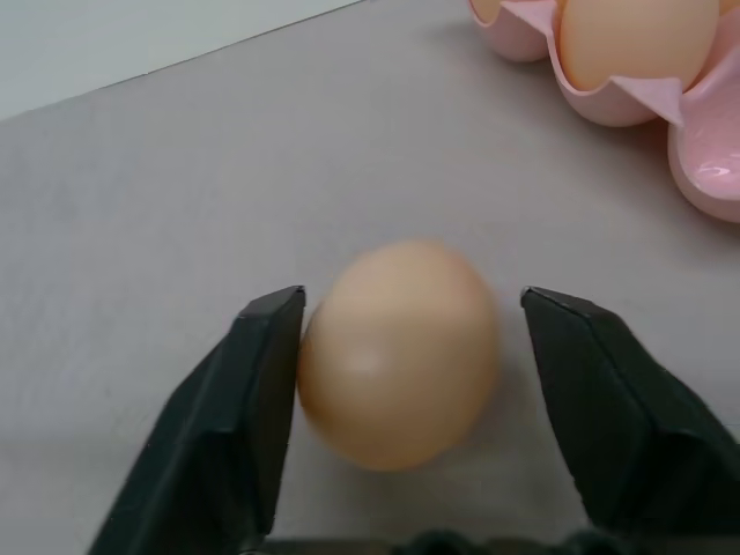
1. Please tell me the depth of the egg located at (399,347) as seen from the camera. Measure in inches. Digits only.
3.3
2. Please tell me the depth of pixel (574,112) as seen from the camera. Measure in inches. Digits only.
6.1
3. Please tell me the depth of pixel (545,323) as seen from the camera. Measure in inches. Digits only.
3.7
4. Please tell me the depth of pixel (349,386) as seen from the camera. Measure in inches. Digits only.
3.2
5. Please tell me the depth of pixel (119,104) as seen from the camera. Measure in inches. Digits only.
6.9
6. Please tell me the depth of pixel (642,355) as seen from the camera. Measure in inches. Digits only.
2.7
